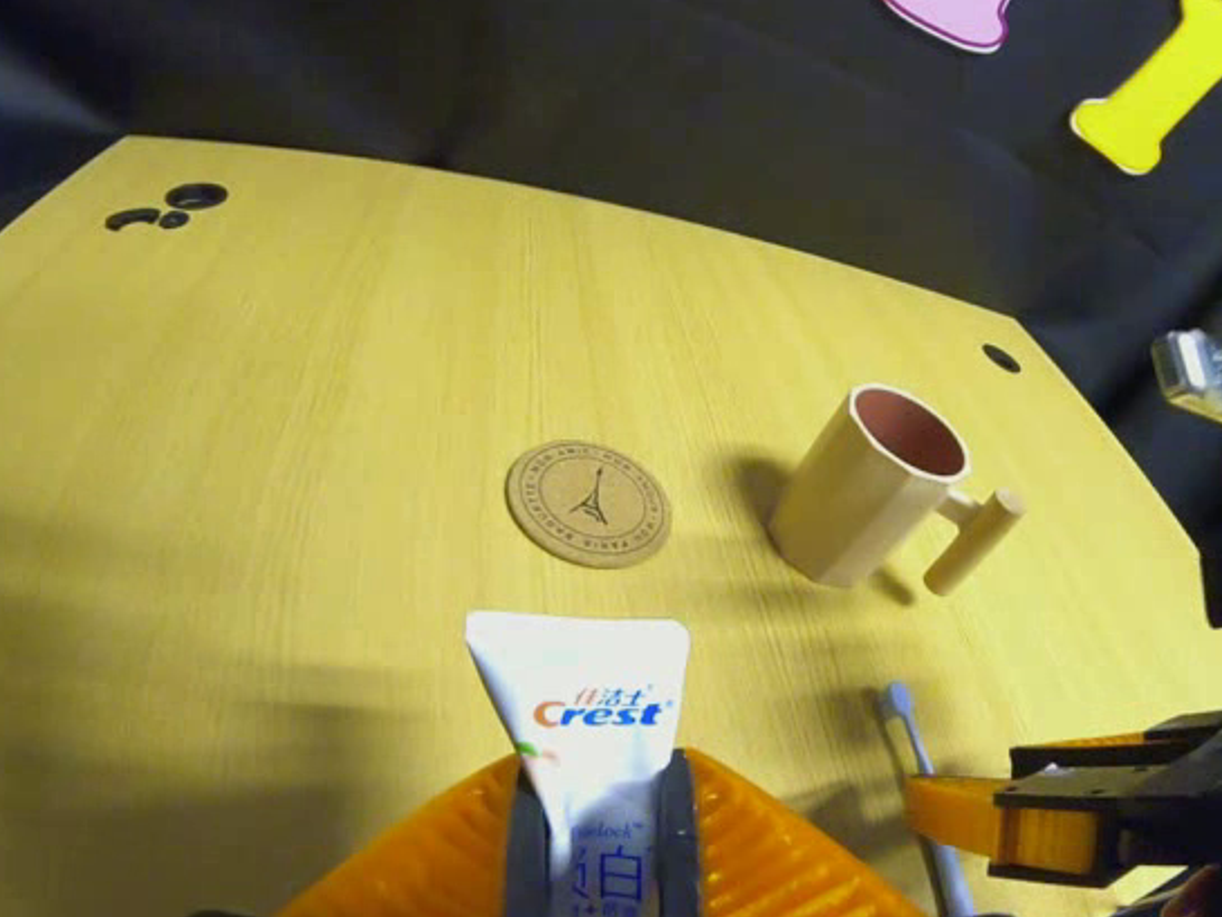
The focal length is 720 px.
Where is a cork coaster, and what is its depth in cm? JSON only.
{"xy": [588, 503], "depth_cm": 38.8}
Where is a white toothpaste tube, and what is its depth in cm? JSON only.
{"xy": [579, 671], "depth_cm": 12.3}
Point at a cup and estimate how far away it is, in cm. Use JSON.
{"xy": [877, 469], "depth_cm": 34.4}
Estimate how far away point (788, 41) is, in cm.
52.6
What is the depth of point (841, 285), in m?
0.730
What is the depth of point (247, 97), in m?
0.518
